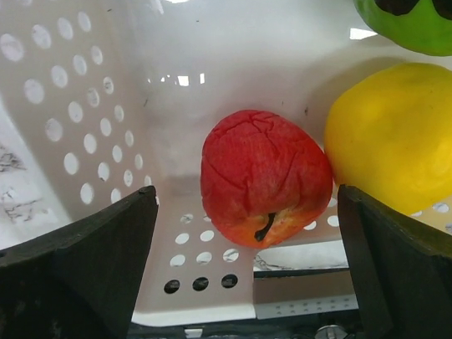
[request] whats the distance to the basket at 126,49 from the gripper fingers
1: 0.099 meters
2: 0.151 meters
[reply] 1
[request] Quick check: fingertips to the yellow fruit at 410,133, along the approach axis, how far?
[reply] 0.011 meters.
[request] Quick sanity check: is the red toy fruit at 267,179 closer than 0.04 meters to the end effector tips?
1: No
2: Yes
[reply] 2
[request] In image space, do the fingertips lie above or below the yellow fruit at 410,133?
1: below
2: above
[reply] 1
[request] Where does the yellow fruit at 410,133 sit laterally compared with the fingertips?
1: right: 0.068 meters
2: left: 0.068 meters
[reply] 1
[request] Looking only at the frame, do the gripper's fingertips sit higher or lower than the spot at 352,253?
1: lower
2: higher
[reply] 2
